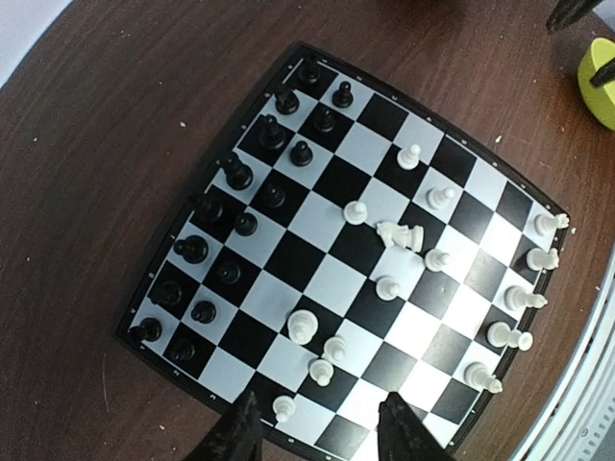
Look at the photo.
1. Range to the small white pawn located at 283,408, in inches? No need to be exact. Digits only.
8
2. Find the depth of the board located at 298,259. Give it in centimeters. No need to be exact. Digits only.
22
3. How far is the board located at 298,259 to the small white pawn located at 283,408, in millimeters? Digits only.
103
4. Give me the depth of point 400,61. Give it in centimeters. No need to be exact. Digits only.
25
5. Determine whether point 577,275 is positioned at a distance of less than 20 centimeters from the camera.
No
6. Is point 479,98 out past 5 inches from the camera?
Yes
